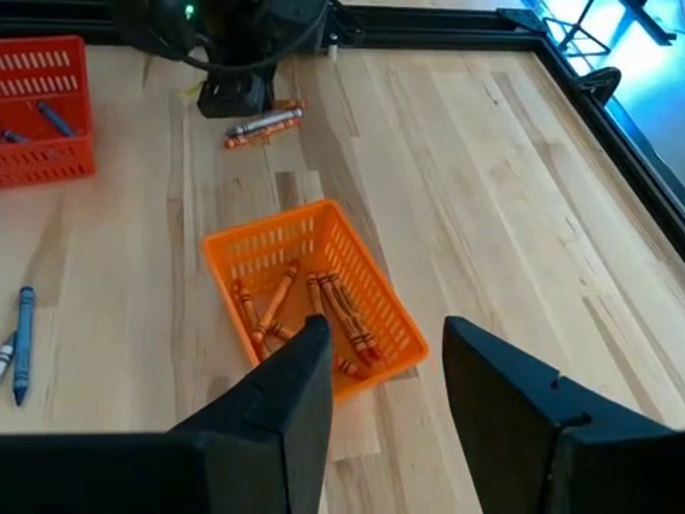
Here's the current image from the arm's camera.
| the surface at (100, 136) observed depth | 46.6 cm. |
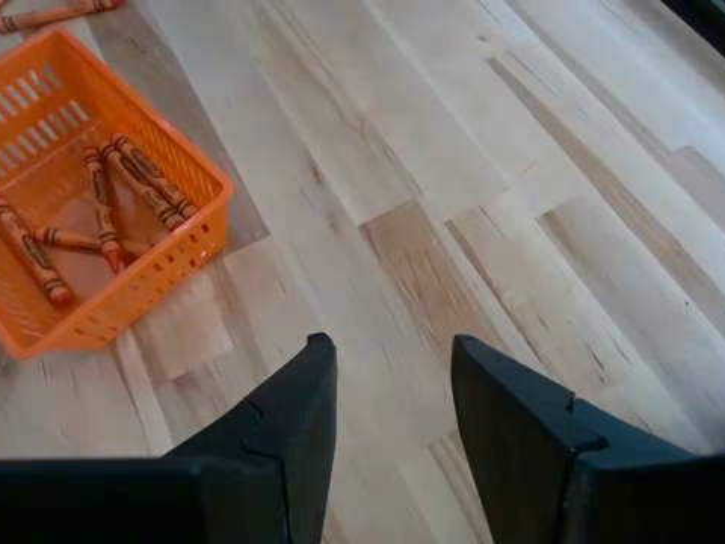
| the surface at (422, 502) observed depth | 22.2 cm. |
